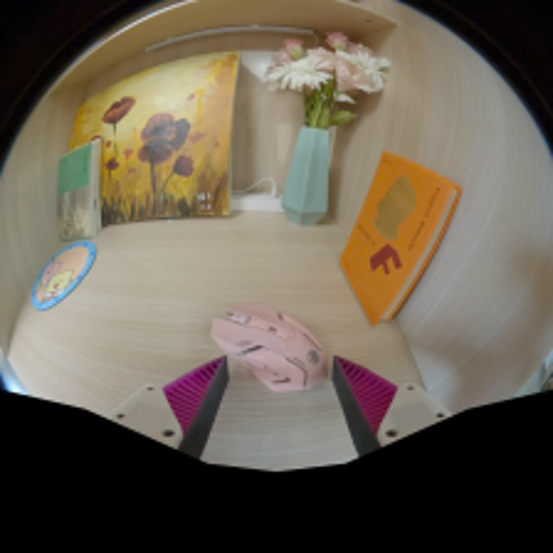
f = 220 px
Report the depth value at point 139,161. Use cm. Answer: 33.9 centimetres.
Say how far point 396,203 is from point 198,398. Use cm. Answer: Roughly 25.2 centimetres.
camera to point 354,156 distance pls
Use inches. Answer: Somewhere near 13.9 inches.
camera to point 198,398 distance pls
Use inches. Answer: The camera is 3.7 inches from point 198,398.
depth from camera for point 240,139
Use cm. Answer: That's 42.3 centimetres.
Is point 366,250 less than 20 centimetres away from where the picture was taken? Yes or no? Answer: No
